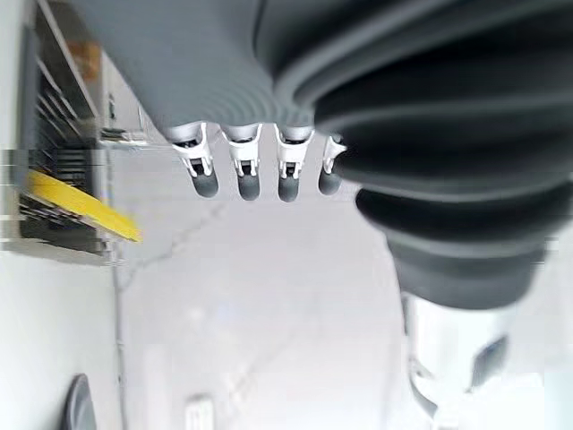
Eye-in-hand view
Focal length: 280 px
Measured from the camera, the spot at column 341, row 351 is 34 in away.
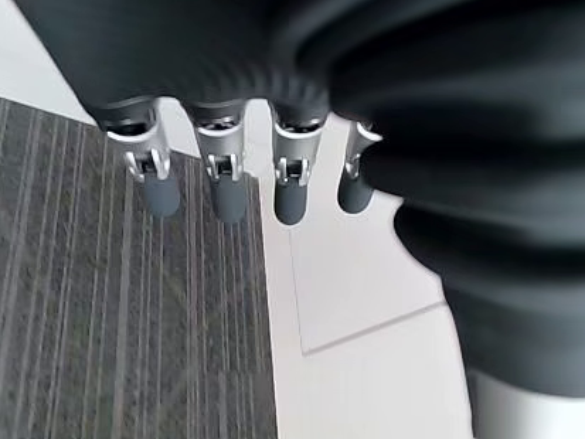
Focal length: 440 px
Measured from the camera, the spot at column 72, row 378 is 22 in away.
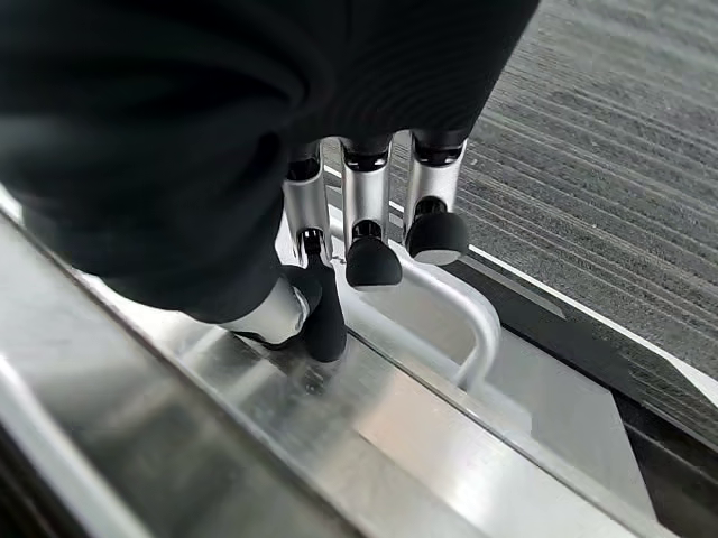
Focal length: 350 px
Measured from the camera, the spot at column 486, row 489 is 5 in away.
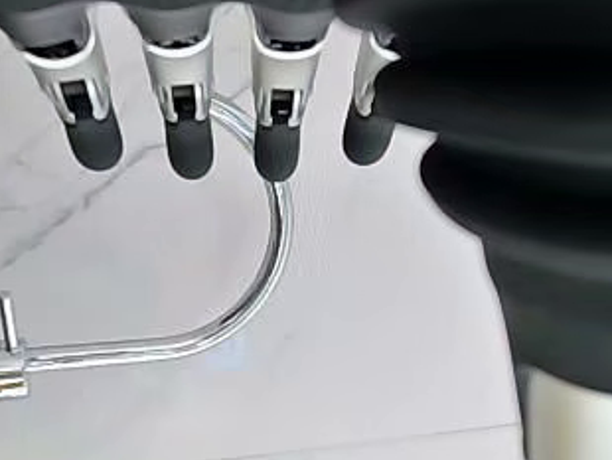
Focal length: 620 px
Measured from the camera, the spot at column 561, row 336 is 3 in away.
